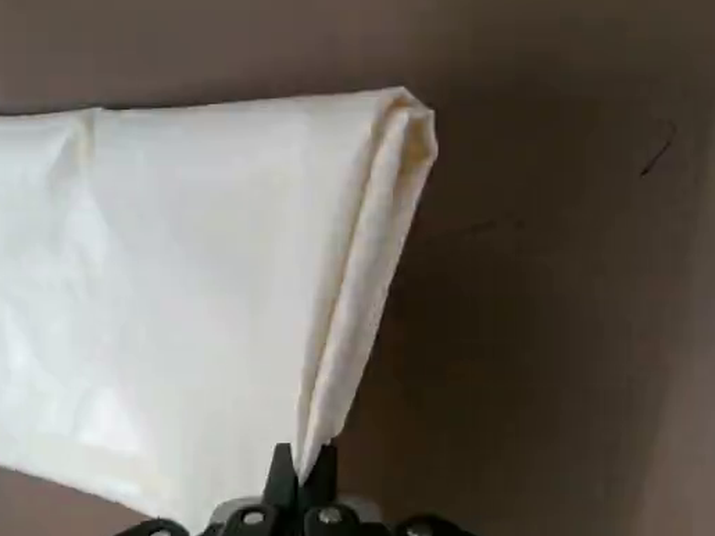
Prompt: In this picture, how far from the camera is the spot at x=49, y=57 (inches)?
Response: 11 inches

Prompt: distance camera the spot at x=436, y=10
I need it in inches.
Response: 9 inches

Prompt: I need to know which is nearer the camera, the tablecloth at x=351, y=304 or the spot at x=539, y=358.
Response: the tablecloth at x=351, y=304

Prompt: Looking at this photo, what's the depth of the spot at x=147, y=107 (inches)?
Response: 11 inches

